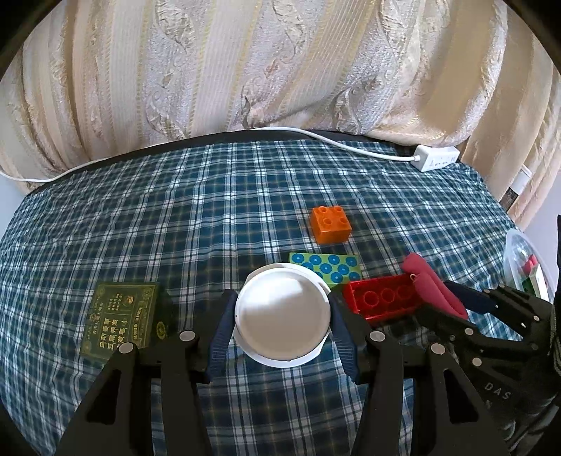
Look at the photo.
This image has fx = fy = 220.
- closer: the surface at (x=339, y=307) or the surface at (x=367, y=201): The surface at (x=339, y=307)
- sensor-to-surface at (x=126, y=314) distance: 0.112 metres
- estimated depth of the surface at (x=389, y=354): 0.063 metres
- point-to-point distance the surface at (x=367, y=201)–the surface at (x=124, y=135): 0.426 metres
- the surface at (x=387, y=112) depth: 0.300 metres
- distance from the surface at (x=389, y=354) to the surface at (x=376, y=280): 0.099 metres
